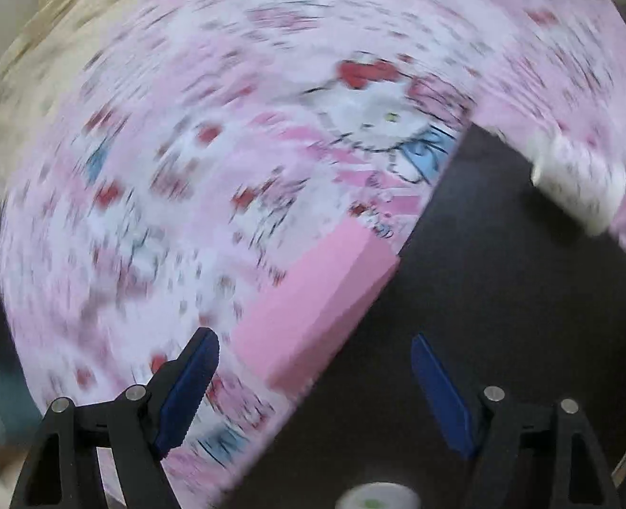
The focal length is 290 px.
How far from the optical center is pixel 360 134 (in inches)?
9.15

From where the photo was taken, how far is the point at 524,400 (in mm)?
181

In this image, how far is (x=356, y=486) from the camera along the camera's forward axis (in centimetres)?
20.3

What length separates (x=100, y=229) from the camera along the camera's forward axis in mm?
269

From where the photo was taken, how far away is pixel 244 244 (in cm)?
24.7

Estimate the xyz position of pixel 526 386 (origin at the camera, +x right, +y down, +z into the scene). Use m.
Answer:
(0.183, 0.113, 0.183)

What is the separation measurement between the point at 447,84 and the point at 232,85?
20.7 centimetres

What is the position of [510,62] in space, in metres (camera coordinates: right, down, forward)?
(0.193, -0.189, 0.191)

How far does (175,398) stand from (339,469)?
0.21m

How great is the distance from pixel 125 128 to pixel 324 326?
0.32 meters

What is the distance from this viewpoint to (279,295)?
18.6 centimetres

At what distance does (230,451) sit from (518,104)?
1.400ft

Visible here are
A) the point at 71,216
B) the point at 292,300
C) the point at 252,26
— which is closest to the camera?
the point at 292,300

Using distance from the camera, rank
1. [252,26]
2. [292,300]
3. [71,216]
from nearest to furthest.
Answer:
[292,300]
[252,26]
[71,216]

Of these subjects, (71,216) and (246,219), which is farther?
(71,216)

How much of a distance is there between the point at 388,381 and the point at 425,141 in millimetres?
200

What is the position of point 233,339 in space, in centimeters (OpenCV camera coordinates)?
(-5.4, 5.7, 18.7)

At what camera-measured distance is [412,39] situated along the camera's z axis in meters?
0.22

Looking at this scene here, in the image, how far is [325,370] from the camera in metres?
0.22

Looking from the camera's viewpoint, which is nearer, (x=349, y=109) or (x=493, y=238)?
(x=493, y=238)

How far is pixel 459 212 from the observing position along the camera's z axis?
213 millimetres

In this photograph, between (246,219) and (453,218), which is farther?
(246,219)

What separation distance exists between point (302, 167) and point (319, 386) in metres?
0.18
